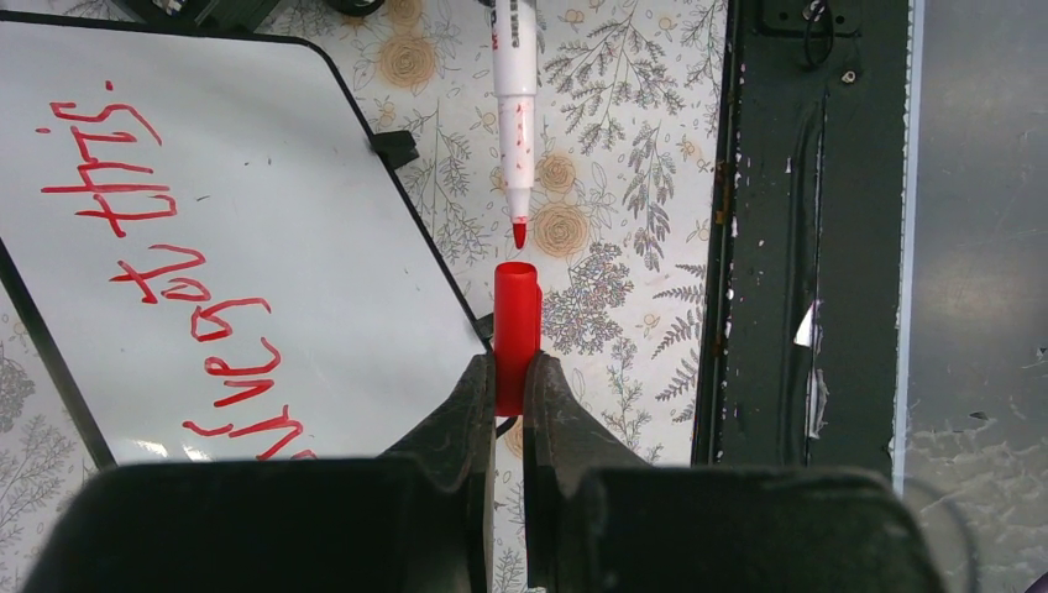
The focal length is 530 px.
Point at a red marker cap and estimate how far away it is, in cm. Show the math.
Position in the image: (518, 293)
Endpoints: (515, 414), (519, 262)
Apparent size = √((519 - 515)² + (414 - 262)²) = 152 px
True size ≈ 3.8 cm
Depth = focal length · true size / apparent size = 530 · 3.8 / 152 = 13.2 cm
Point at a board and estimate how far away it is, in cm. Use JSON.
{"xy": [230, 287], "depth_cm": 26.6}
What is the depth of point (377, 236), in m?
0.34
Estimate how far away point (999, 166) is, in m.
0.38
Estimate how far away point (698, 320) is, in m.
0.38
